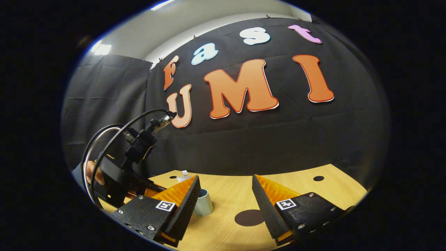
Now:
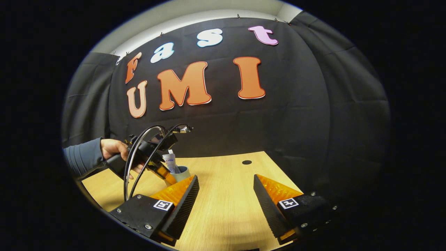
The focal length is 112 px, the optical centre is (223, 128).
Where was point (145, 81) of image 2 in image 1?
[188, 85]
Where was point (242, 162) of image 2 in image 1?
[313, 178]
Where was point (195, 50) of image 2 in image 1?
[244, 48]
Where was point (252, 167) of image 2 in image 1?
[328, 184]
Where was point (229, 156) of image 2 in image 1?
[296, 171]
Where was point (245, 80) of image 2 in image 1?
[312, 80]
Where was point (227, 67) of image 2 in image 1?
[287, 65]
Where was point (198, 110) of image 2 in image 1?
[261, 118]
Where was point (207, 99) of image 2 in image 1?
[274, 103]
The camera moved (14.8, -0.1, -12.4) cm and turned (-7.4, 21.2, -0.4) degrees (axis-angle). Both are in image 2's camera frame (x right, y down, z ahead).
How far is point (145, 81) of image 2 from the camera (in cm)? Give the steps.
In image 1: (188, 85)
Lens distortion: too large to triangulate
Estimated depth ≈ 63.8 cm
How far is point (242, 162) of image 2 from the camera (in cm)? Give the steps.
In image 1: (313, 178)
Lens distortion: too large to triangulate
Estimated depth ≈ 55.9 cm
